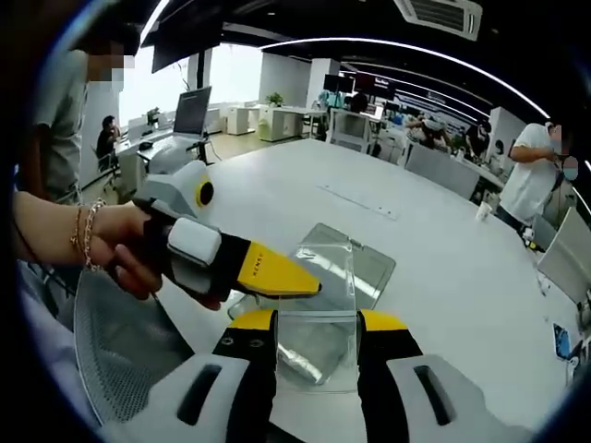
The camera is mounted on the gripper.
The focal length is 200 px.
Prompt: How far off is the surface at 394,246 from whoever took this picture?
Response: 18.0 inches

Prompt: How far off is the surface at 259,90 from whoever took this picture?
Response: 161.4 inches

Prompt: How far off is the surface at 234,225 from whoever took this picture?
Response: 17.8 inches

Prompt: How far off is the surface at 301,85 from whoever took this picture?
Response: 189.9 inches

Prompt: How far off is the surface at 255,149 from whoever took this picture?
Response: 127.7 inches

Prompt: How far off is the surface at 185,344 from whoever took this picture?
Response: 8.3 inches

